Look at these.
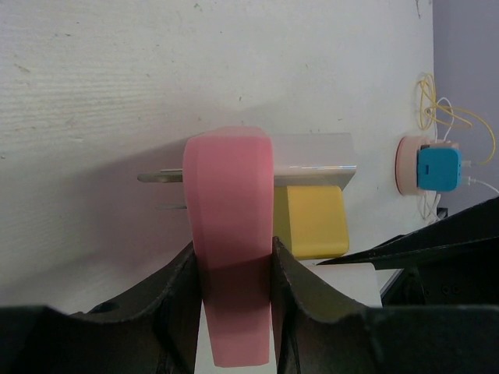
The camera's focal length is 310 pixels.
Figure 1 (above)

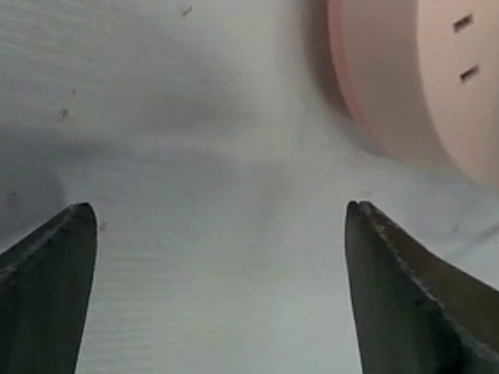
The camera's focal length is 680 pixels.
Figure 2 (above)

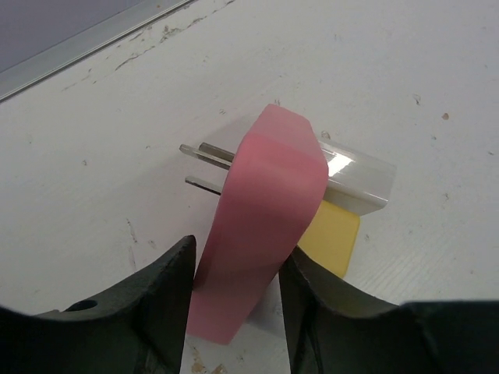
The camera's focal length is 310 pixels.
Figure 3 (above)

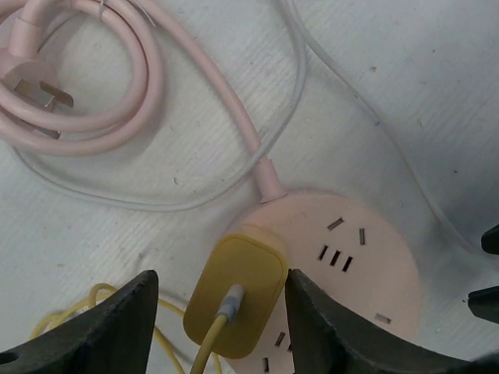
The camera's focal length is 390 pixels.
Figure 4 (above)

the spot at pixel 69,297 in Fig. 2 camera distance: 0.131 meters
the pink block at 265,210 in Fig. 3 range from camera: 0.098 meters
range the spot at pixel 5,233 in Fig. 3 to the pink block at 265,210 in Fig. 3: 0.192 meters
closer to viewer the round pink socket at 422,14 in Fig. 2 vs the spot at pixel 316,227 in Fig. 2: the round pink socket at 422,14 in Fig. 2
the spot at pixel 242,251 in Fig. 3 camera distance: 0.112 meters
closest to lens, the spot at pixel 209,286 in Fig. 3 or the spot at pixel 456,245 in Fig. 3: the spot at pixel 209,286 in Fig. 3
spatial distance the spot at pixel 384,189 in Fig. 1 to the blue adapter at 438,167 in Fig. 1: 0.086 meters
